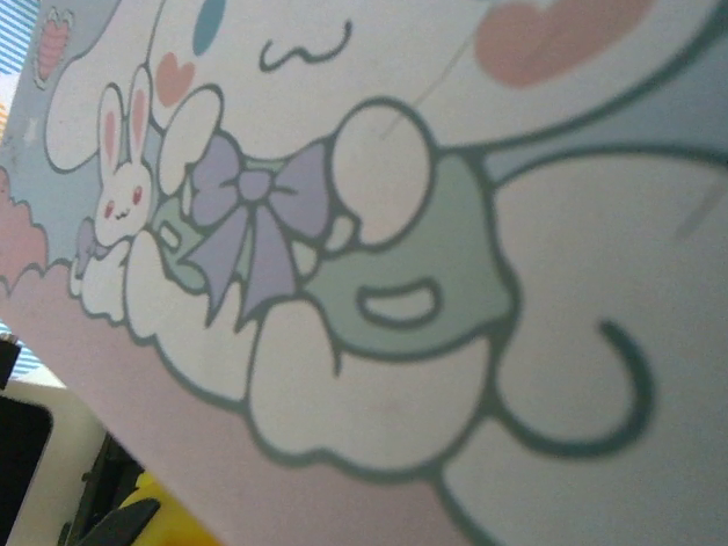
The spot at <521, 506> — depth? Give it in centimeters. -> 4.9 cm.
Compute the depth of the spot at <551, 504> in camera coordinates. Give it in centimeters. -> 4.8 cm.
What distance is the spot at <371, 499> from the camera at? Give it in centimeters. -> 5.6 cm.
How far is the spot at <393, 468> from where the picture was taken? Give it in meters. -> 0.056 m.
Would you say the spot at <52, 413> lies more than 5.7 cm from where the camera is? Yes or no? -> Yes.
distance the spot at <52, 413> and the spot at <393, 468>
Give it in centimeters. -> 12.4 cm.
